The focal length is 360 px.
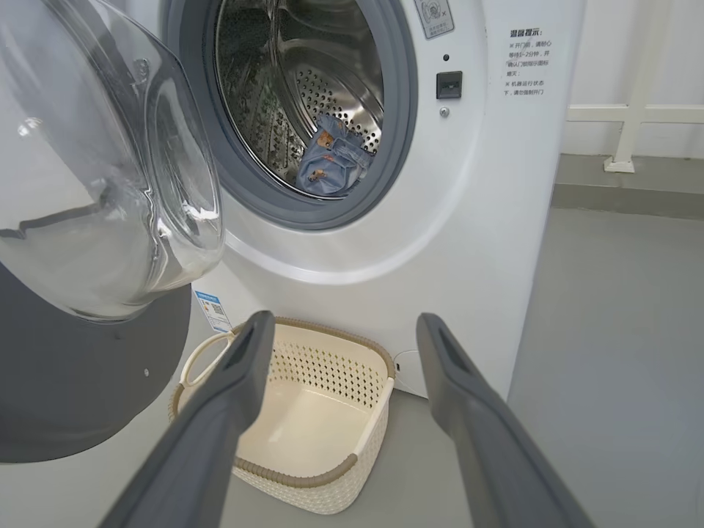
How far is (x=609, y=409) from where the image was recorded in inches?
20.47

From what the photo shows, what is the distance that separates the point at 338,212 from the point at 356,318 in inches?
6.27

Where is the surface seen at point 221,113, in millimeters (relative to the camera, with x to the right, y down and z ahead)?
(-182, -210, 489)

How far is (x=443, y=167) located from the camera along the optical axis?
358 millimetres

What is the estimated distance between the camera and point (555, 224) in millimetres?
964

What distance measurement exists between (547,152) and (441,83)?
4.18 inches

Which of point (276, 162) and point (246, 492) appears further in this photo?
point (276, 162)

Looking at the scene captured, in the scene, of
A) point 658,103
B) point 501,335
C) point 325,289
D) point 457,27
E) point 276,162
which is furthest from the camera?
point 658,103

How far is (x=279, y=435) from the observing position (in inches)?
21.78

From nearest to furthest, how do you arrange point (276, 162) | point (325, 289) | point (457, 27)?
point (457, 27) < point (325, 289) < point (276, 162)

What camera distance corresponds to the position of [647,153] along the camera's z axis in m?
1.020

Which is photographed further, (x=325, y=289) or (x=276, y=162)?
(x=276, y=162)

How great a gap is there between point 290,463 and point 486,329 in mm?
333

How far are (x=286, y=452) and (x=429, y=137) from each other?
0.472 m

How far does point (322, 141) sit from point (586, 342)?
55.6 cm

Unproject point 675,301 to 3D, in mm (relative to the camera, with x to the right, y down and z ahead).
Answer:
(609, 70, 688)

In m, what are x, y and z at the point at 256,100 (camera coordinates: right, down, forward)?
(-0.175, -0.301, 0.647)

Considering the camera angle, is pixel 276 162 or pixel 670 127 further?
pixel 670 127

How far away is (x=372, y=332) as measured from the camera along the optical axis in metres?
0.516

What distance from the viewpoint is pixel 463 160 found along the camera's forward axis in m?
0.344

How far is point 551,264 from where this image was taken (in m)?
0.826

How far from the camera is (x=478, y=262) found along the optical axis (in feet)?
1.242

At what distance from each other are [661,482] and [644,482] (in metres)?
0.019
